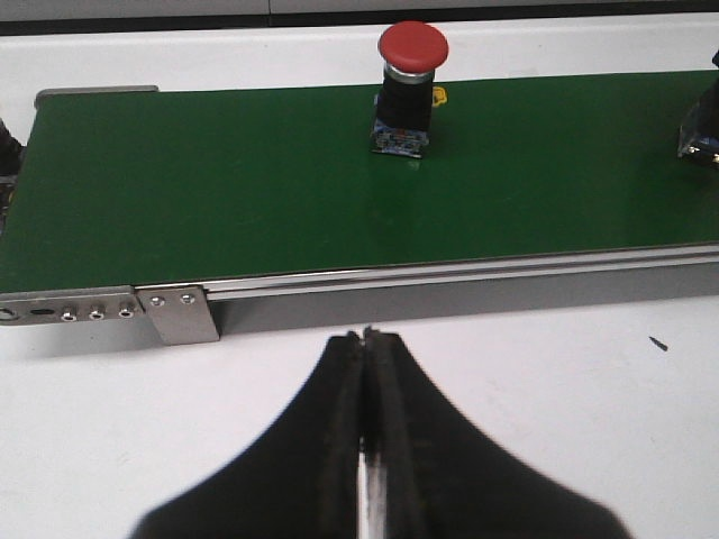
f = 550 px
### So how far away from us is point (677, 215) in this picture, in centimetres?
The depth is 33.0 centimetres.

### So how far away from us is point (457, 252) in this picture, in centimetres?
About 31.0 centimetres from the camera.

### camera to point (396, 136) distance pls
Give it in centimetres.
Around 33.8 centimetres.

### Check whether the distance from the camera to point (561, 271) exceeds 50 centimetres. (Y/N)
N.

